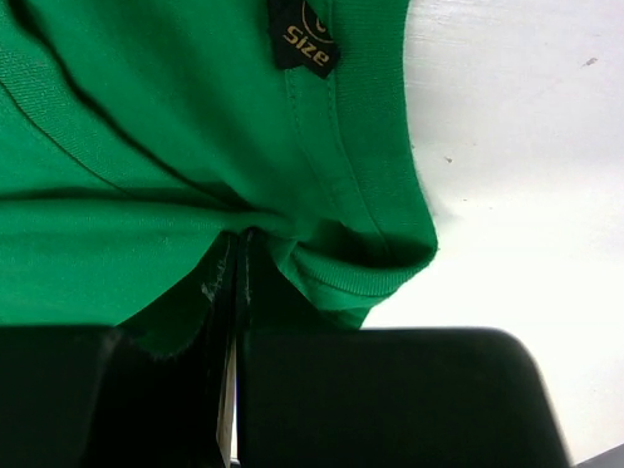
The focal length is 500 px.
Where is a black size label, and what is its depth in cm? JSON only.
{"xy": [304, 35], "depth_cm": 10.7}
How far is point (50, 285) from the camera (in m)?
0.190
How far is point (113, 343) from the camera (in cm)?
3.4
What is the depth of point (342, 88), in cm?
11.7
